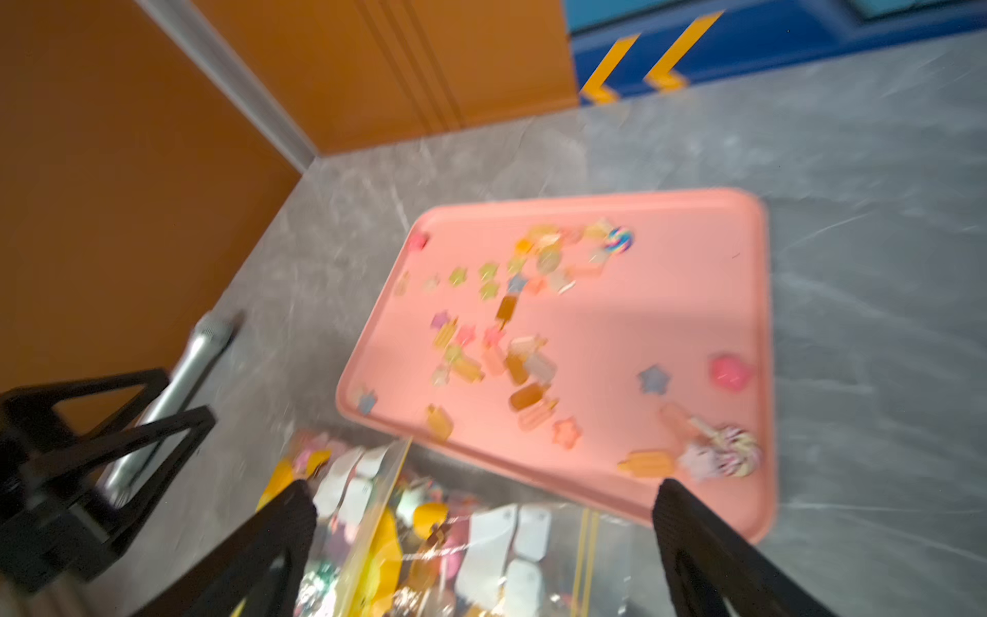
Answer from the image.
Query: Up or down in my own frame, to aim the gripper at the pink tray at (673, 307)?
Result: To aim directly at the pink tray at (673, 307), the end effector must shift, in its own frame, down.
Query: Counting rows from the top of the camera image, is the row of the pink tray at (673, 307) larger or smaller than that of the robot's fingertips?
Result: The row number is smaller for the pink tray at (673, 307).
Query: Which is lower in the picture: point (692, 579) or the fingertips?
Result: In the picture, point (692, 579) appears lower than the fingertips.
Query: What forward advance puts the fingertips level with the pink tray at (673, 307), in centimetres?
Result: It's 19.5 centimetres.
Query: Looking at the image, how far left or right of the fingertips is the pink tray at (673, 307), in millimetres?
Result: Roughly 158 millimetres right for the pink tray at (673, 307).
